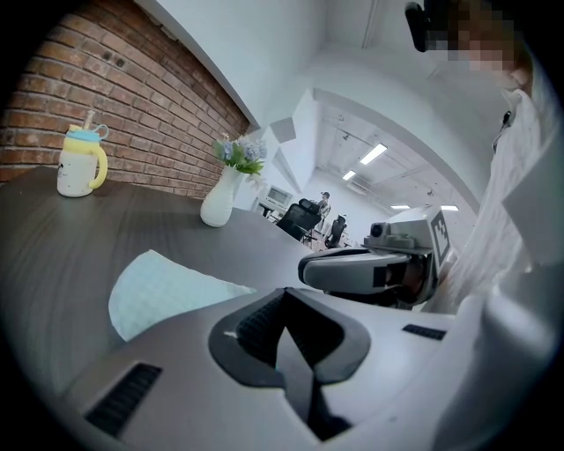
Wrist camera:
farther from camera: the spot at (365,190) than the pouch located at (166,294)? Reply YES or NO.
YES
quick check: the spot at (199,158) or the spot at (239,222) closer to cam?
spot at (239,222)
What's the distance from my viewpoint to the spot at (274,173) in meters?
2.33
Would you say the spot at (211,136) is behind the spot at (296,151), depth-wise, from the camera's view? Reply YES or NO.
NO
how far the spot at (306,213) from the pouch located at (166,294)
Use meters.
1.83
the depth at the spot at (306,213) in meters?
1.88
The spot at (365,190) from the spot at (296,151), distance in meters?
3.70
